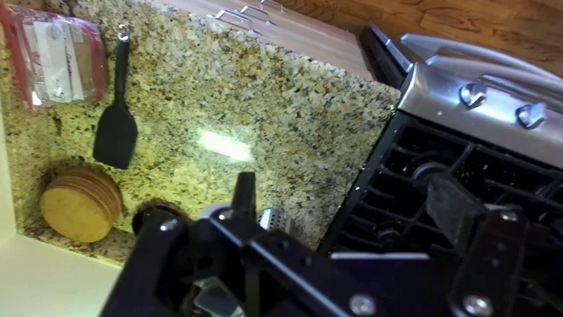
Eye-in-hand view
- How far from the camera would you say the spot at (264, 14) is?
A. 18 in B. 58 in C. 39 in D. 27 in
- C
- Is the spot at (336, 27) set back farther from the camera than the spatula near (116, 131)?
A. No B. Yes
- B
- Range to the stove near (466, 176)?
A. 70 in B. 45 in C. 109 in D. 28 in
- D
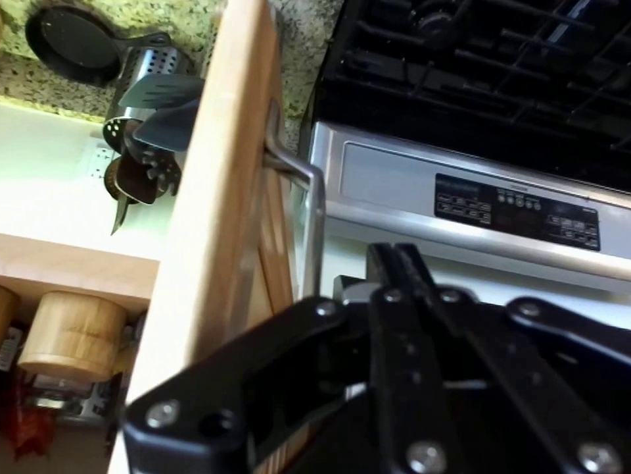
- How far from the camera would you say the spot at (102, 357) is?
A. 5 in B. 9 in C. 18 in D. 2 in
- C
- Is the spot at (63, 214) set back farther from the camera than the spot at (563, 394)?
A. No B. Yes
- B
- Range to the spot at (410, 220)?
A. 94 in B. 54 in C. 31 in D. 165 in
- C
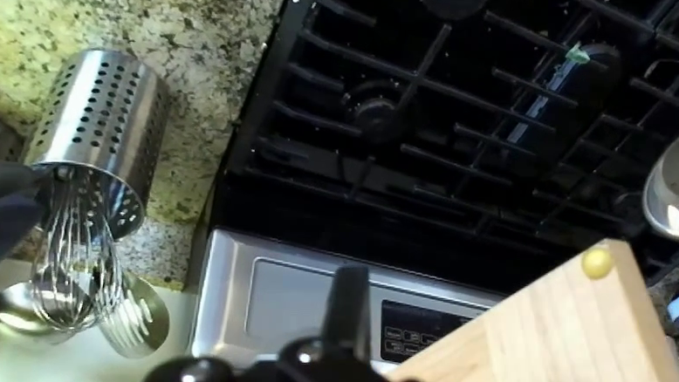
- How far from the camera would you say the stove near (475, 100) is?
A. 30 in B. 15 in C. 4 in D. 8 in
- A
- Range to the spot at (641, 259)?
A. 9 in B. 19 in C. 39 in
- C
